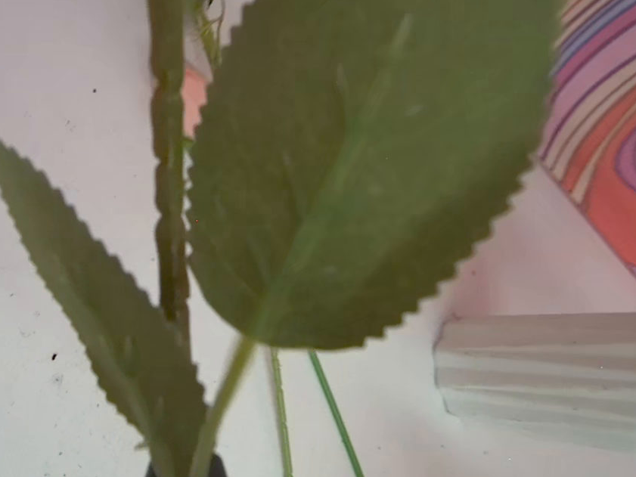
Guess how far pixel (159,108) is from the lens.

7.6 cm

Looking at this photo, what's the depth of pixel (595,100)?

60.6 cm

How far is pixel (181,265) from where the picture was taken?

8.5 cm

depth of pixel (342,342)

8.2 cm

